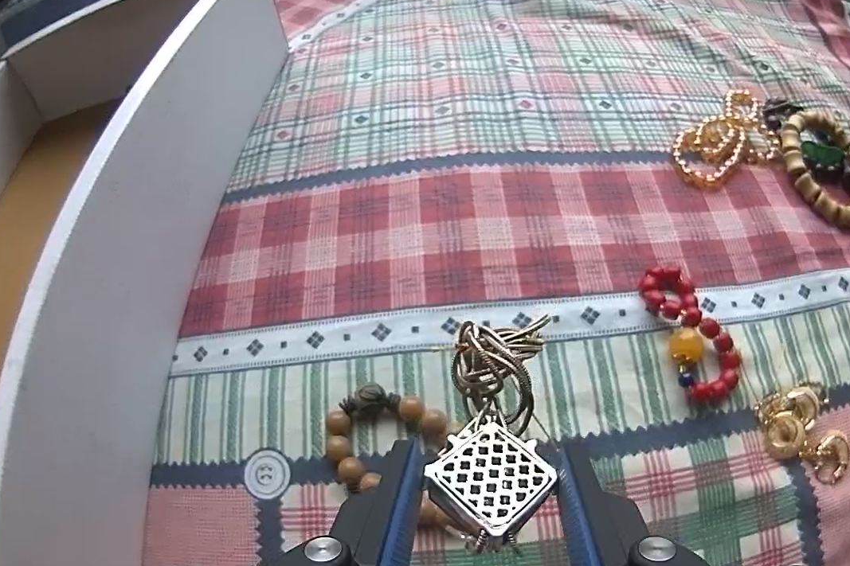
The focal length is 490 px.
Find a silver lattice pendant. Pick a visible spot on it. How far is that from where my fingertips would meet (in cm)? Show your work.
Where the fingertips would meet: pixel (484, 459), depth ≈ 13.1 cm
Silver lattice pendant: pixel (491, 480), depth ≈ 11.2 cm
Ahead = object depth − fingertip depth = 11.2 − 13.1 = -1.9 cm
Right of the fingertips ≈ 0.2 cm
Down from the fingertips ≈ 0.0 cm
Distance = √(ahead² + right² + down²) = √((-1.9)² + 0.2² + 0.0²) = 1.9 cm
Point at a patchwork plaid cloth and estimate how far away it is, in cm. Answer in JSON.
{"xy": [470, 117], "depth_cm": 28.5}
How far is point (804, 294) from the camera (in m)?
0.235
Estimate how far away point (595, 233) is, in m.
0.250
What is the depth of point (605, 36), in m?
0.332
